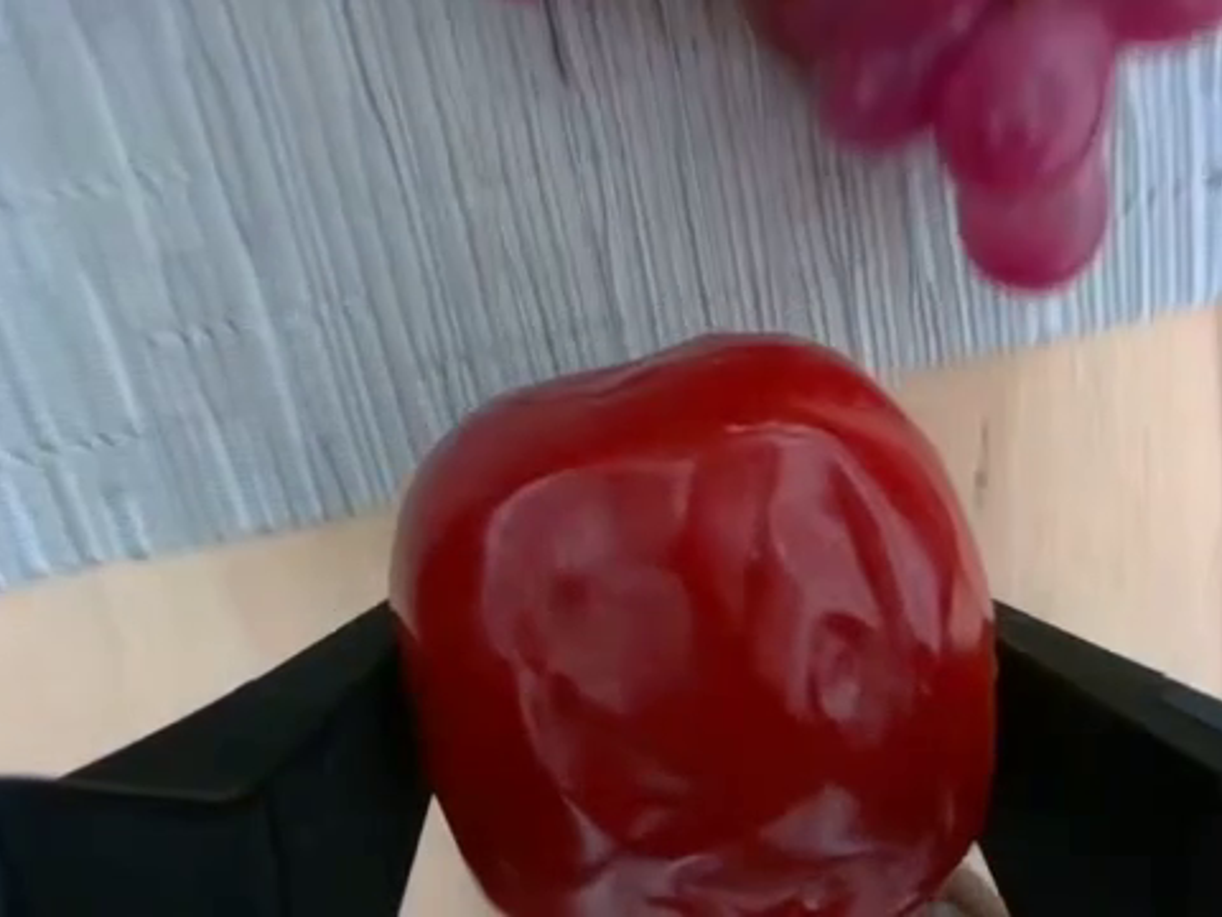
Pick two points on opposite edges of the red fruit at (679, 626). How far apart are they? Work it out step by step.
Actual span ~ 5.6 cm
Opposite edges: (406, 626), (991, 626)
Apparent span = 991 - 406 = 585 px
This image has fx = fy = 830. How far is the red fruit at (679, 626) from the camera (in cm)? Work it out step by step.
Depth = focal length * actual span / apparent span = 830 * 5.6 / 585 = 7.9 cm
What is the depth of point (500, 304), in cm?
12.1
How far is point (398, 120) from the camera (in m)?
0.11
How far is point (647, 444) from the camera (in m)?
0.07
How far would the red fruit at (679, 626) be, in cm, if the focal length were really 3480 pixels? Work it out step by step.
Depth = focal length * actual span / apparent span = 3480 * 5.6 / 585 = 33.3 cm
